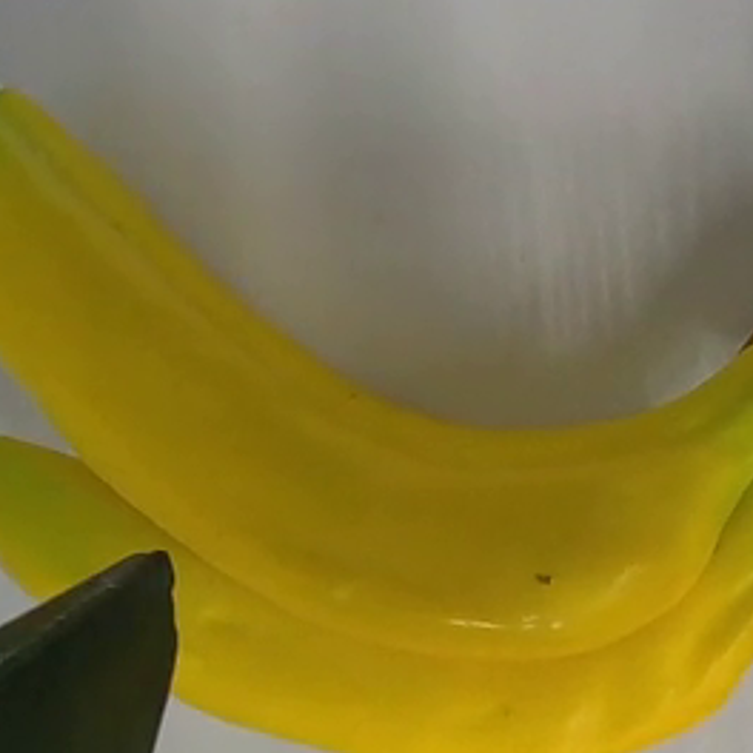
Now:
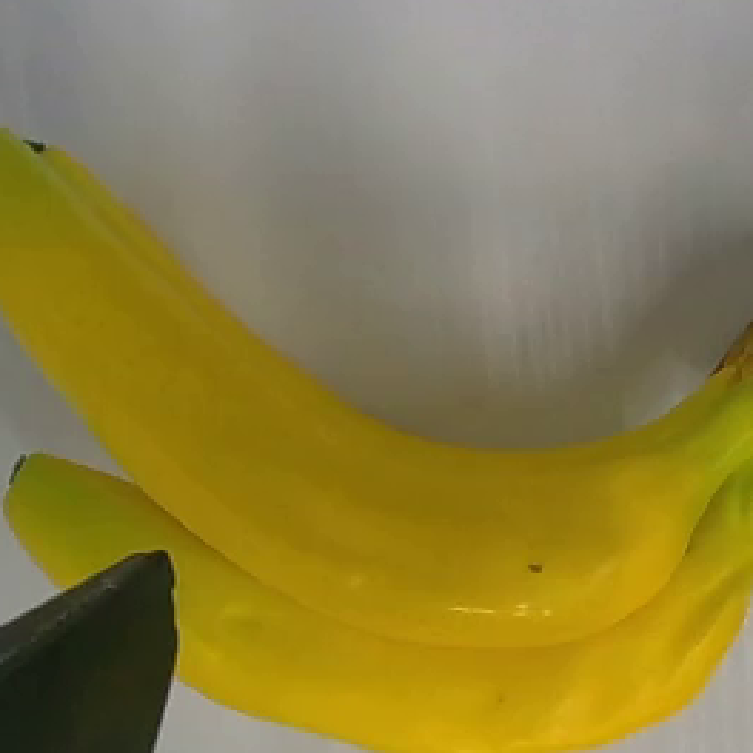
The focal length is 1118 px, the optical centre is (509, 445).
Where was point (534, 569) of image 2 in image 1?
[543, 579]
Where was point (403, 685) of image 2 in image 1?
[398, 696]
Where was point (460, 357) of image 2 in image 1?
[465, 324]
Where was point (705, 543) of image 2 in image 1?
[735, 542]
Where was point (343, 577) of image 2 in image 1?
[329, 586]
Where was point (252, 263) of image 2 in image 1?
[234, 218]
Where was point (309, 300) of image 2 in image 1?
[298, 260]
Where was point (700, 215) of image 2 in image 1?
[735, 167]
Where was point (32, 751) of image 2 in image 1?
on the gripper
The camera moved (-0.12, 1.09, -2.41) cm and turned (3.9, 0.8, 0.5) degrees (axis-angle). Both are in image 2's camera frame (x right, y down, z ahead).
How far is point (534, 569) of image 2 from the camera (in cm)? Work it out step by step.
In image 1: (543, 579)
Lens distortion: small
Without the rotation = (543, 579) rotated by (-3.9, -0.8, -0.5) degrees = (529, 657)
Parallax in y = 657 − 569 = 88 px
Pixels from centre = 657 − 445 = 212 px
Depth = (focal length × move down − pixels from centre × move ahead) ÷ parallax = (1118 × 1.09 − 212 × (-2.41)) ÷ 88 = (1218.62 − (-510.92)) ÷ 88 = 1729.54 ÷ 88 = 19.7 cm
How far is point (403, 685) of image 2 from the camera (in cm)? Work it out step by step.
In image 1: (398, 696)
Lens distortion: small
Without the rotation = (398, 696) rotated by (-3.9, -0.8, -0.5) degrees = (383, 779)
Parallax in y = 779 − 685 = 94 px
Pixels from centre = 779 − 445 = 334 px
Depth = (focal length × move down − pixels from centre × move ahead) ÷ parallax = (1118 × 1.09 − 334 × (-2.41)) ÷ 94 = (1218.62 − (-804.94)) ÷ 94 = 2023.56 ÷ 94 = 21.5 cm
